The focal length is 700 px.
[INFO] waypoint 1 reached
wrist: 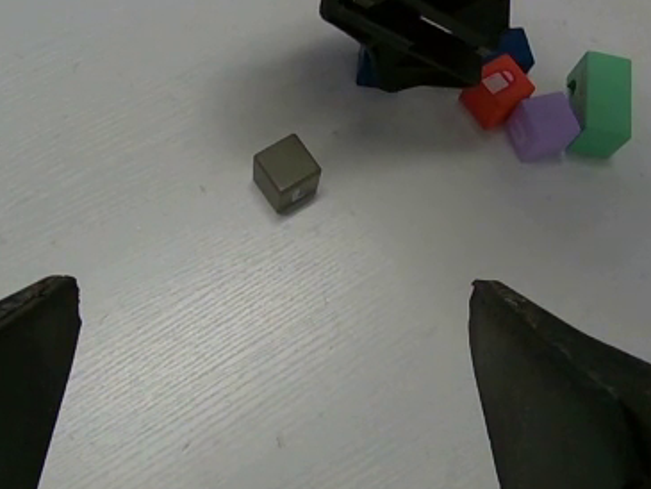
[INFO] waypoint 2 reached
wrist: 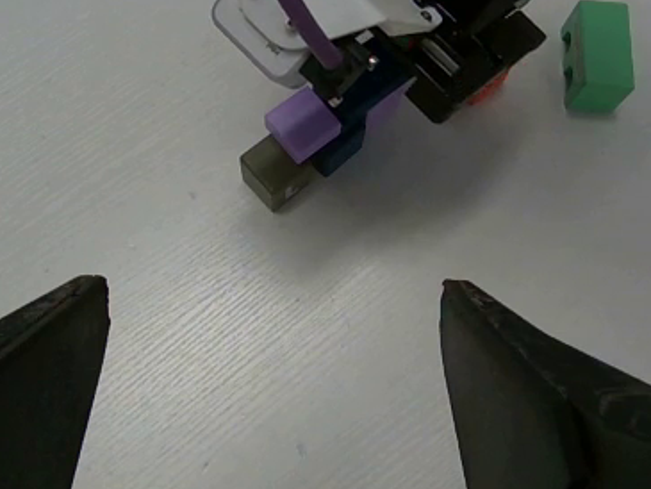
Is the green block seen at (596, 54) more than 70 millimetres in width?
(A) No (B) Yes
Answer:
A
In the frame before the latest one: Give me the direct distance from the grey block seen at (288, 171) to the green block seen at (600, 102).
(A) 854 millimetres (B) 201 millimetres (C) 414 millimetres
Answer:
B
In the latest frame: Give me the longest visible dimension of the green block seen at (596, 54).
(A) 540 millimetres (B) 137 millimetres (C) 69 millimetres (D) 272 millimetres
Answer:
C
